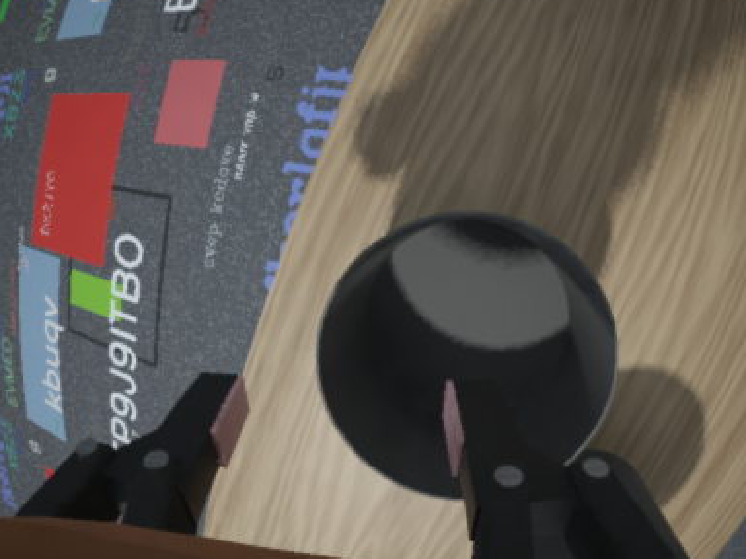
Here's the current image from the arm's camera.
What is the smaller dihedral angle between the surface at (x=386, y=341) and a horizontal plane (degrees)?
About 0 degrees.
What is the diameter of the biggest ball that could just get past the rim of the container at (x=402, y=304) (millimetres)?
About 86 mm.
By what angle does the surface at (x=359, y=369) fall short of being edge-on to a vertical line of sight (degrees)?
About 0 degrees.
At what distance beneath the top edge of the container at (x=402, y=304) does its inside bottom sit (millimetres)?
About 63 mm.
